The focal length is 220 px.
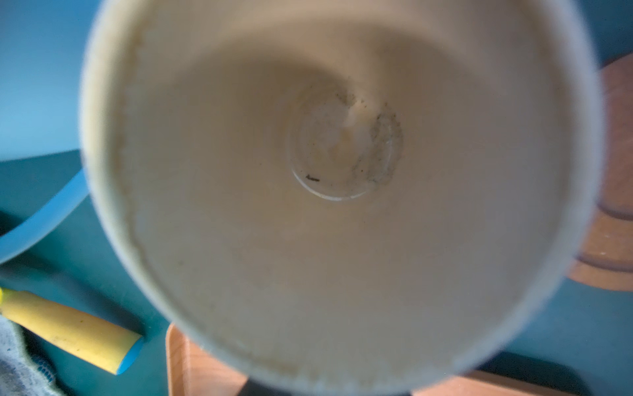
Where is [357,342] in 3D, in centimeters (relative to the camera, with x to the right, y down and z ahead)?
(0.8, 3.1, 4.7)

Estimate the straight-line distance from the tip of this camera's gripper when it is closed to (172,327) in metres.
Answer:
0.14

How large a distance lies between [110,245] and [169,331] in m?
0.08

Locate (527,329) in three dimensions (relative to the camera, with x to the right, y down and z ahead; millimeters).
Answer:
(129, 85, 137)

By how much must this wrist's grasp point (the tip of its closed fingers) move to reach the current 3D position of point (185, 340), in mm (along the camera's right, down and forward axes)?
(-106, 68, 84)

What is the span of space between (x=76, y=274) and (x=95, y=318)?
0.134 feet

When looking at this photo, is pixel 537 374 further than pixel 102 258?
No

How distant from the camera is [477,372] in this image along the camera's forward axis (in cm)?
14.2

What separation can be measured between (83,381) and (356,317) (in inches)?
12.82

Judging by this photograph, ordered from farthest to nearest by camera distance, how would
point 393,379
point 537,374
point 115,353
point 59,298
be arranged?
point 59,298 → point 115,353 → point 537,374 → point 393,379

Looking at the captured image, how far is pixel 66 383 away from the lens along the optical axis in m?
0.22

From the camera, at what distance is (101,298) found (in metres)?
0.19

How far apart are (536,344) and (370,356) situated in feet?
0.55

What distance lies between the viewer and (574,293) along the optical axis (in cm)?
12.9

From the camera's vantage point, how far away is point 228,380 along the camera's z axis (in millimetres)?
182

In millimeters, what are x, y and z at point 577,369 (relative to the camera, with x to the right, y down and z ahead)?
(160, 109, 138)

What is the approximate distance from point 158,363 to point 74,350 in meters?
0.06

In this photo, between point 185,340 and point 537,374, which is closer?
point 537,374

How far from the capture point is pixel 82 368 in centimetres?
21.2

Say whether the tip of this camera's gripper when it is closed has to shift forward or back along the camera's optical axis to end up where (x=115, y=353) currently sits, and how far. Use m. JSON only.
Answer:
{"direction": "forward", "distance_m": 0.073}

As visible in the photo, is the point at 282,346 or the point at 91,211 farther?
the point at 91,211

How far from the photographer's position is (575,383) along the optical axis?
14.0 centimetres

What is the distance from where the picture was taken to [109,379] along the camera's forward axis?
8.23 inches

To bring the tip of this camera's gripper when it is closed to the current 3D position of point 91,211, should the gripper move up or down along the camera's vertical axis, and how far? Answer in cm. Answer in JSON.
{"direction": "up", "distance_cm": 2.9}

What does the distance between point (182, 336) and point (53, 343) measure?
0.294ft

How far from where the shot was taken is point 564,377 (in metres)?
0.14

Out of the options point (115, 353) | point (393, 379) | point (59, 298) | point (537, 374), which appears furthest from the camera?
point (59, 298)
